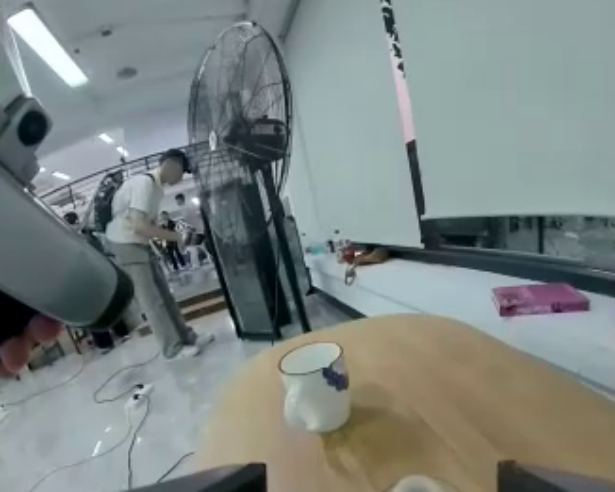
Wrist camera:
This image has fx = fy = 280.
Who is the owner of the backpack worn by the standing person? The photo cannot show who owns it.
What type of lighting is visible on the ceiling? Bright white artificial light fixtures.
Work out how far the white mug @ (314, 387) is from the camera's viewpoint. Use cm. 27.4
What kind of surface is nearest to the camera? A light wood-coloured tabletop.
